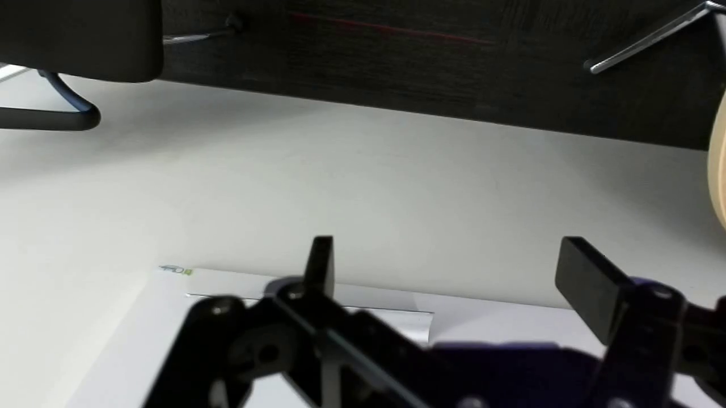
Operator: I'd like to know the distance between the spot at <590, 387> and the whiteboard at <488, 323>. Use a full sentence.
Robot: The vector from the spot at <590, 387> to the whiteboard at <488, 323> has a length of 556 mm.
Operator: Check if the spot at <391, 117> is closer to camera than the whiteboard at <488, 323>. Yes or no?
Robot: no
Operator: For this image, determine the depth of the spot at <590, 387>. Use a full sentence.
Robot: From the lens, the spot at <590, 387> is about 75 mm away.
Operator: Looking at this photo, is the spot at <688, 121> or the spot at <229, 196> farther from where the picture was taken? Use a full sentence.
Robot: Of the pair the spot at <688, 121> and the spot at <229, 196>, the one farther out is the spot at <688, 121>.
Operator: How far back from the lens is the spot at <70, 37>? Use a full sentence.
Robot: The range from the camera to the spot at <70, 37> is 805 mm.
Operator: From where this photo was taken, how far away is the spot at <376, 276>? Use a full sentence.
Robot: The spot at <376, 276> has a depth from the camera of 668 mm.
